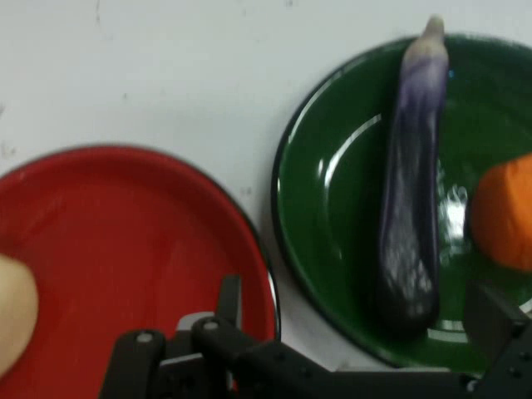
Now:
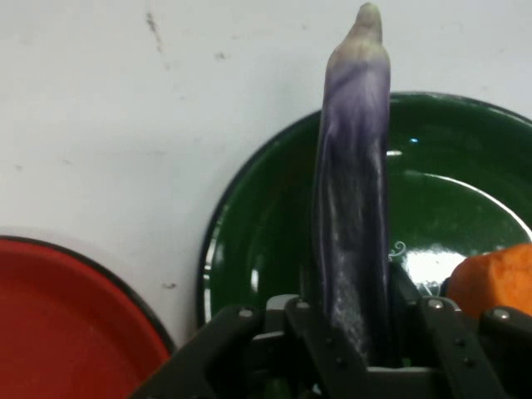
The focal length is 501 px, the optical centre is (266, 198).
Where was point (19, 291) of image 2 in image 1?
[133, 192]
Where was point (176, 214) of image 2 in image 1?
[251, 137]
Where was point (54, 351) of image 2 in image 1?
[160, 237]
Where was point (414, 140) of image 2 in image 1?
[451, 76]
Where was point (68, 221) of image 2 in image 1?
[166, 142]
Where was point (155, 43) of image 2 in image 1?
out of view
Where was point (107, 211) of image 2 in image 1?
[196, 135]
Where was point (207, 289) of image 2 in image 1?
[280, 189]
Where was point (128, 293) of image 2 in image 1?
[220, 191]
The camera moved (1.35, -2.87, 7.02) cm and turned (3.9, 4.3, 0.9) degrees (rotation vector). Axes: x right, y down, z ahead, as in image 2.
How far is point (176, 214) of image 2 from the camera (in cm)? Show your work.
Match in image 1: (251, 137)
Lens distortion: small
With the camera's turn undone = (251, 137) rotated by (-3.9, -4.3, -0.9) degrees = (213, 172)
Disparity in y = 172 - 214 = -42 px
Pixels from centre = 172 - 198 = -26 px
Depth = (focal length × move down - pixels from centre × move ahead) / disparity = (501 × (-2.87) - (-26) × 7.02) / (-42) = (-1437.87 - (-182.52)) / (-42) = -1255.35 / (-42) = 29.9 cm
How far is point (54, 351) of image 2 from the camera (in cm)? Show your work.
Match in image 1: (160, 237)
Lens distortion: small
With the camera's turn undone = (160, 237) rotated by (-3.9, -4.3, -0.9) degrees = (120, 275)
Disparity in y = 275 - 351 = -76 px
Pixels from centre = 275 - 198 = 77 px
Depth = (focal length × move down - pixels from centre × move ahead) / disparity = (501 × (-2.87) - 77 × 7.02) / (-76) = (-1437.87 - 540.54) / (-76) = -1978.41 / (-76) = 26.0 cm
